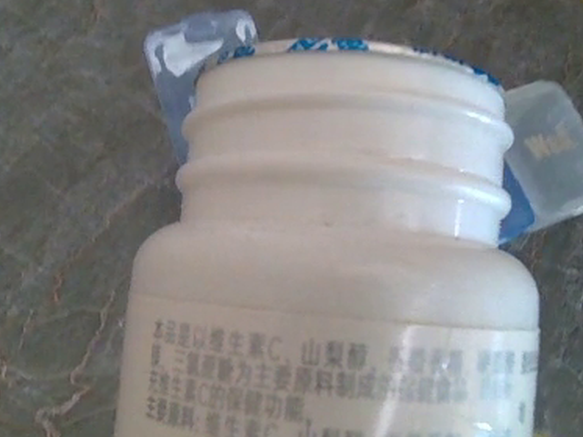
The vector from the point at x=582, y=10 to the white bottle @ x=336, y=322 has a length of 21.6 cm.
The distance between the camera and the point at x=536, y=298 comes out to 6.7 cm.
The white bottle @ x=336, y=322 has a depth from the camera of 5.5 cm.
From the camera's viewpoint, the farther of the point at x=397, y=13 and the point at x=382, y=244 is the point at x=397, y=13.
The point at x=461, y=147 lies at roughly 6.3 cm from the camera.
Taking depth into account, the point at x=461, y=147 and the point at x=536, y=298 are 1.9 cm apart.
